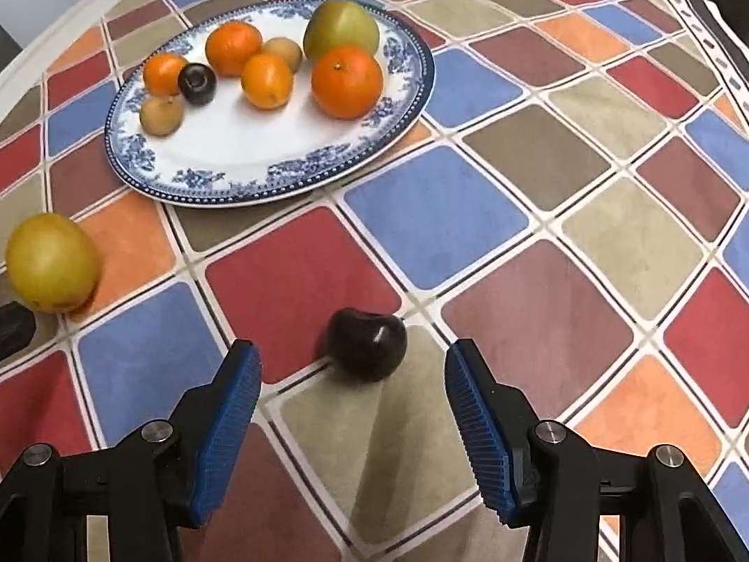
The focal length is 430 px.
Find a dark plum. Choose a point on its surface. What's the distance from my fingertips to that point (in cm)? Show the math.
Where the fingertips would meet: at (356, 352), depth ≈ 12.9 cm
Dark plum: at (368, 343), depth ≈ 14.6 cm
Forward = object depth - fingertip depth = 14.6 - 12.9 = 1.7 cm
Right of the fingertips ≈ 0.4 cm
Down from the fingertips ≈ 0.1 cm
Straight-line distance = sqrt(forward^2 + right^2 + down^2) = sqrt(1.7^2 + 0.4^2 + 0.1^2) = 1.7 cm
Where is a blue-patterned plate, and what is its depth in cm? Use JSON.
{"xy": [242, 165], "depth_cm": 22.1}
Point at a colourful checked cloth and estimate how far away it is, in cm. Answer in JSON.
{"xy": [556, 186], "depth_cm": 20.7}
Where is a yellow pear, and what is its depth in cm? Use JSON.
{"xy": [52, 263], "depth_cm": 15.8}
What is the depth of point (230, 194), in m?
0.201
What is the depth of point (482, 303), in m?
0.175
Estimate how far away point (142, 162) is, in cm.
22.2
